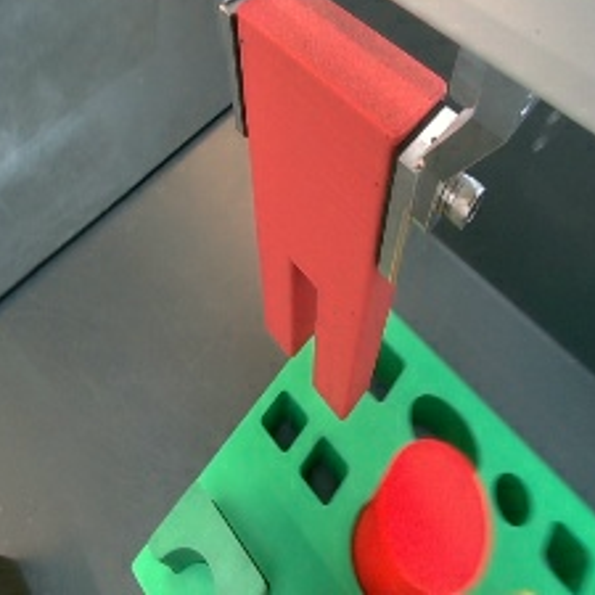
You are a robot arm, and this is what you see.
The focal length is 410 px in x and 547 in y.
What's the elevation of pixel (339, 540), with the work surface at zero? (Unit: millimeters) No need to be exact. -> Approximately 50 mm
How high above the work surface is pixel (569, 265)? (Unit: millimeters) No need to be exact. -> Approximately 58 mm
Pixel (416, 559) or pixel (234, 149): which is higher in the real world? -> Pixel (416, 559)
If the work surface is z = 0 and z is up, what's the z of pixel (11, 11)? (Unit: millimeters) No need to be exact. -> Approximately 116 mm
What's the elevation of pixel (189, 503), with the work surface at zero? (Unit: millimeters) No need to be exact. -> Approximately 100 mm
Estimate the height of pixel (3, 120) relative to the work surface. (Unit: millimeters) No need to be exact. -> Approximately 75 mm
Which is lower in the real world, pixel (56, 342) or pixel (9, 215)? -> Pixel (56, 342)
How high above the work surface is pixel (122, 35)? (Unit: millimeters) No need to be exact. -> Approximately 78 mm
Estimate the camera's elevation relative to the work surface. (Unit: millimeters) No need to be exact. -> Approximately 351 mm
